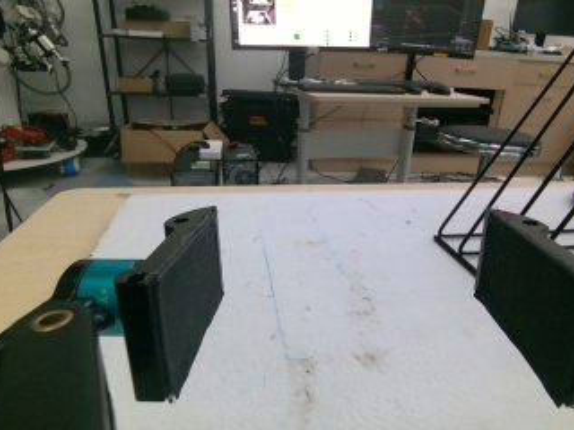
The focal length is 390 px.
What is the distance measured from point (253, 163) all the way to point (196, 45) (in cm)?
173.6

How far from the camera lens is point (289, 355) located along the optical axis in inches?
8.16

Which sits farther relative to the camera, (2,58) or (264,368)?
(2,58)

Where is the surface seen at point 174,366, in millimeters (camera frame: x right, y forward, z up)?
(-21, 75, -29)

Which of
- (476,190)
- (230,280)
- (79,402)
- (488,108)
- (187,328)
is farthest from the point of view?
(488,108)

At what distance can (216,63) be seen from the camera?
9.769ft

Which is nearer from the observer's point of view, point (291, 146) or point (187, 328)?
point (187, 328)

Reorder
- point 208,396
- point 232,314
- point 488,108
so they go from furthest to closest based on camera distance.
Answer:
point 488,108 → point 232,314 → point 208,396

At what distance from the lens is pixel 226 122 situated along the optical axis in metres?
2.747

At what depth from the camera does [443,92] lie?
5.365ft

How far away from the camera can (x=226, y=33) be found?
290.2 centimetres

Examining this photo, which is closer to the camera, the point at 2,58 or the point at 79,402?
the point at 79,402

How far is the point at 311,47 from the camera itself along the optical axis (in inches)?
64.99

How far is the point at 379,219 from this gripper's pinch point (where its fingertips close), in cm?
27.7

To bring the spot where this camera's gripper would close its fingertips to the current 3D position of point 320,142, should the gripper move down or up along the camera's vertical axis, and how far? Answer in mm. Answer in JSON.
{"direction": "up", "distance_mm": 367}

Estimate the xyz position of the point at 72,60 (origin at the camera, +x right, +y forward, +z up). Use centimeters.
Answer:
(-153.4, 286.1, 111.4)

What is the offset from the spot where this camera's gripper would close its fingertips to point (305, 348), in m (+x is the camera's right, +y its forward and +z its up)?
(-0.007, 0.101, -0.067)

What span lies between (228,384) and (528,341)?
14.5 cm

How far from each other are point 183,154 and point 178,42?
170.0 cm

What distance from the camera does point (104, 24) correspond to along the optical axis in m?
2.849

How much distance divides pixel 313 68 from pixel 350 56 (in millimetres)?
257

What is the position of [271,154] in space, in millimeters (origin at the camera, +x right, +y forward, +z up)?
(-104, 2746, 422)

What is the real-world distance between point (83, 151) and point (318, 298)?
3037 millimetres

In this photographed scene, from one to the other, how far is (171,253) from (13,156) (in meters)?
2.766

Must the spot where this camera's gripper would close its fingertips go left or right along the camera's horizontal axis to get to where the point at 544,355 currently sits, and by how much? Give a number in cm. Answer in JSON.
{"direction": "right", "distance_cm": 3.4}

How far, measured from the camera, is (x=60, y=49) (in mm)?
2822

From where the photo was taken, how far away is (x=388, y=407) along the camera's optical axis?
177 millimetres
